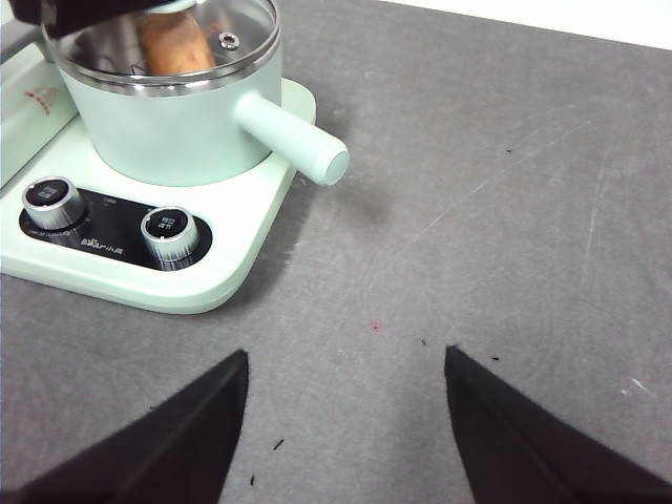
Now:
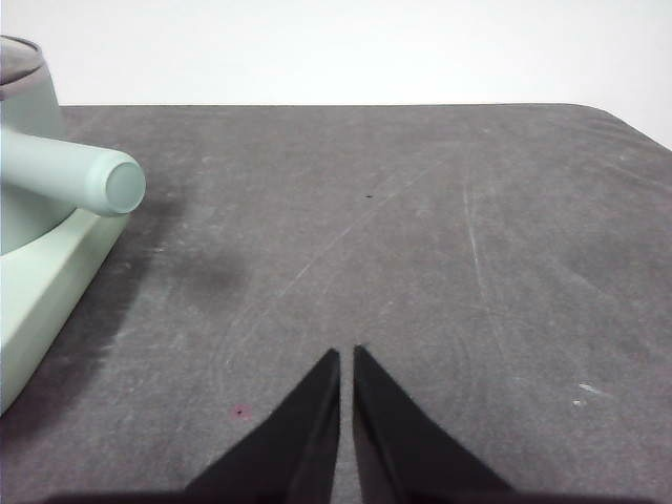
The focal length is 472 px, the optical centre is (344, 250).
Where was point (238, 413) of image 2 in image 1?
[375, 328]
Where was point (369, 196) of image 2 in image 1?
[509, 151]
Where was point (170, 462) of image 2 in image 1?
[330, 349]
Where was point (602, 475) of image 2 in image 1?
[619, 447]
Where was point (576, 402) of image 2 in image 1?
[624, 392]
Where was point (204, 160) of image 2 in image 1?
[366, 75]
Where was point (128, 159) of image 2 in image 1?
[343, 147]
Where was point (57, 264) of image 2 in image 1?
[271, 194]
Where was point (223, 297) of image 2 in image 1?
[371, 230]
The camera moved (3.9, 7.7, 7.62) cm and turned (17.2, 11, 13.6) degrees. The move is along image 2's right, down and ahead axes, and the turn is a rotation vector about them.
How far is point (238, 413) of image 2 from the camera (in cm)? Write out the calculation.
Same point in image 1: (375, 328)
Lens distortion: small
Without the rotation = (375, 328) rotated by (-17.2, -11, -13.6) degrees = (320, 486)
Shift in x = 320 − 238 = 82 px
Pixels from centre = 320 − 344 = -24 px
Depth = (focal length × move right − pixels from centre × move ahead) / shift = (472 × 3.9 − (-24) × 7.62) / 82 = (1840.8 − (-182.88)) / 82 = 2023.68 / 82 = 24.7 cm
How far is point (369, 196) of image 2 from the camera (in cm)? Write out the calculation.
Same point in image 1: (509, 151)
Lens distortion: small
Without the rotation = (509, 151) rotated by (-17.2, -11, -13.6) degrees = (400, 271)
Shift in y = 271 − 196 = 75 px
Pixels from centre = 271 − 250 = 21 px
Depth = (focal length × move down − pixels from centre × move ahead) / shift = (472 × 7.7 − 21 × 7.62) / 75 = (3634.4 − 160.02) / 75 = 3474.38 / 75 = 46.3 cm
